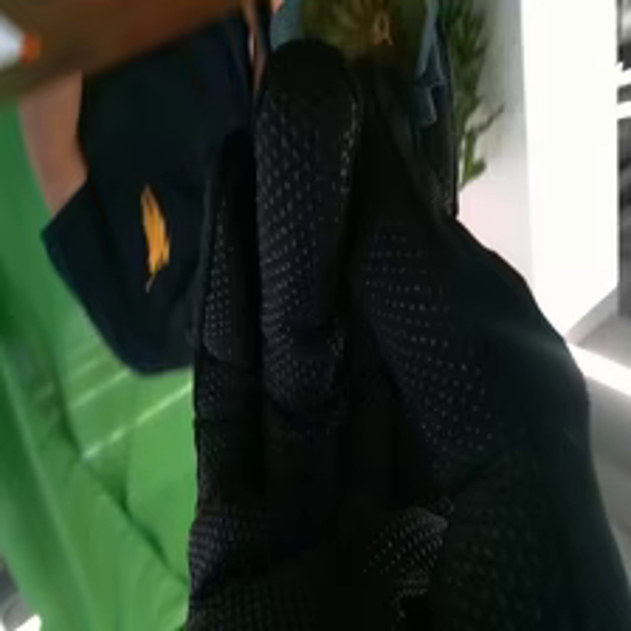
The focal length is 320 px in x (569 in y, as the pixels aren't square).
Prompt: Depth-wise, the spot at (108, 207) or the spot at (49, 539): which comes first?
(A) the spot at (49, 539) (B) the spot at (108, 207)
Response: (B)

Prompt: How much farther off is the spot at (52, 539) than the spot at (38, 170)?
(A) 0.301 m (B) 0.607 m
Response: (B)

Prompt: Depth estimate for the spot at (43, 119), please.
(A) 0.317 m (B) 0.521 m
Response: (B)

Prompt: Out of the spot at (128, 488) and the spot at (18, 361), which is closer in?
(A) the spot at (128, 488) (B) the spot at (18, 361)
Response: (B)

